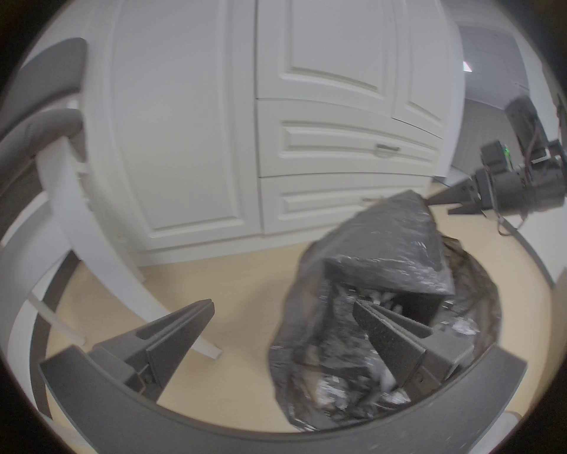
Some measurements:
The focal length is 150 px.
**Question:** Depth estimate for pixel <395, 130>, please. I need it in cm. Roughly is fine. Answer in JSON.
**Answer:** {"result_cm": 36}

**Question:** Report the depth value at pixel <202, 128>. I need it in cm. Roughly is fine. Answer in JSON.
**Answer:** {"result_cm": 27}

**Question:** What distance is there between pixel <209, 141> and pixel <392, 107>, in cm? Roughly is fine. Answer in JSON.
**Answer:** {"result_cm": 51}

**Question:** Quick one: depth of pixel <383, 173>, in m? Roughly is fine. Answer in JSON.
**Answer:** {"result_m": 0.45}

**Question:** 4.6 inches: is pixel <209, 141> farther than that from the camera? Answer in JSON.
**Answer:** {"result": true}

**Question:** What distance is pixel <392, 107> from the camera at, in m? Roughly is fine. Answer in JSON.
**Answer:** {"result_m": 0.31}

